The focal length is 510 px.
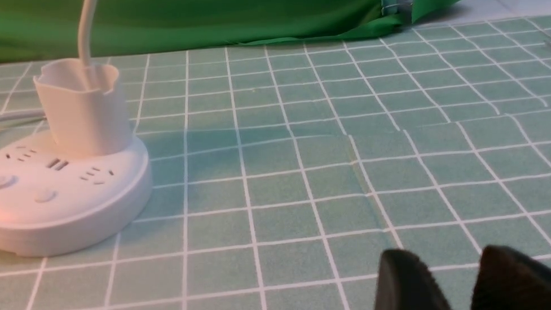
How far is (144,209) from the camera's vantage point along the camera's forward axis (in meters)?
0.386

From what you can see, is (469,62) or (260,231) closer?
(260,231)

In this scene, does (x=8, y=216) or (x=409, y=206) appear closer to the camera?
(x=8, y=216)

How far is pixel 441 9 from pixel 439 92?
9.63 inches

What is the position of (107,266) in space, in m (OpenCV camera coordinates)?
(-0.113, 0.075, 0.341)

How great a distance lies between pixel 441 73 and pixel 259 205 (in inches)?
11.14

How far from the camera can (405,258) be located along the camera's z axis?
10.4 cm

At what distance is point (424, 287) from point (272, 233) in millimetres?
270

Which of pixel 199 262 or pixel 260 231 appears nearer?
pixel 199 262

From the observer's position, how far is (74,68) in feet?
1.297

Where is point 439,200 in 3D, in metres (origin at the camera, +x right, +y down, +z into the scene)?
(0.121, 0.034, 0.384)

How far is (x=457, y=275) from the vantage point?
32.6 cm

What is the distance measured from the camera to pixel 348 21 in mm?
638

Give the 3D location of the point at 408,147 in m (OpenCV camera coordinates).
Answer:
(0.113, -0.006, 0.442)

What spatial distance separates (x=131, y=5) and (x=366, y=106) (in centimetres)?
30.9

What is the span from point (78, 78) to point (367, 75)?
0.997ft

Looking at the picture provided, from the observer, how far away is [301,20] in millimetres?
633

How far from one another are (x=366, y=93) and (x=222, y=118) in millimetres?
150

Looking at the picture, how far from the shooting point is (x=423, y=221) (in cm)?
36.7

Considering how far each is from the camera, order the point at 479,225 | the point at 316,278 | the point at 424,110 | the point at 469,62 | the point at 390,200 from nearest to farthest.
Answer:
the point at 316,278 → the point at 479,225 → the point at 390,200 → the point at 424,110 → the point at 469,62

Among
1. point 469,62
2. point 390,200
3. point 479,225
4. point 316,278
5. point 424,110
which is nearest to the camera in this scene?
point 316,278

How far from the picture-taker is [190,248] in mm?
352

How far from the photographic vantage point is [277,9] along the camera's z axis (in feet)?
2.050
